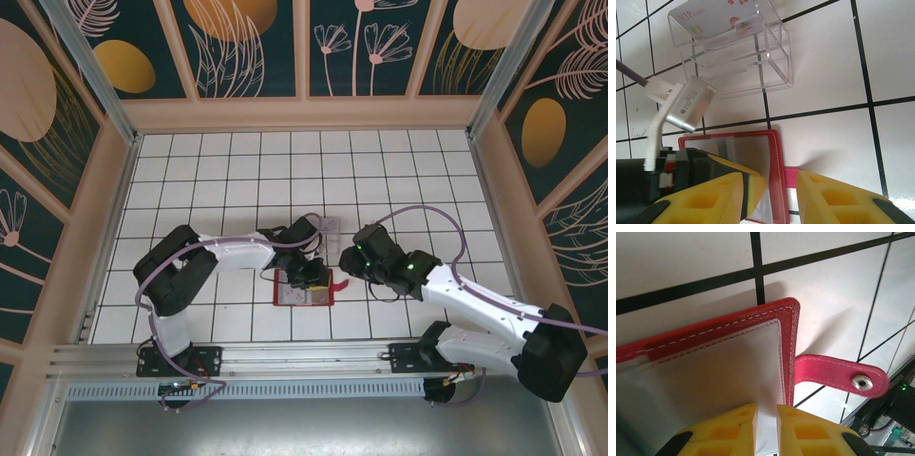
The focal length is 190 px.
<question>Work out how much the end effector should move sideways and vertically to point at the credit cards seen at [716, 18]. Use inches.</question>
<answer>2.0 inches left, then 3.0 inches up</answer>
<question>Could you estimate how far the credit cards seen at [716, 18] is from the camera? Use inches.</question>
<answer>7.2 inches</answer>
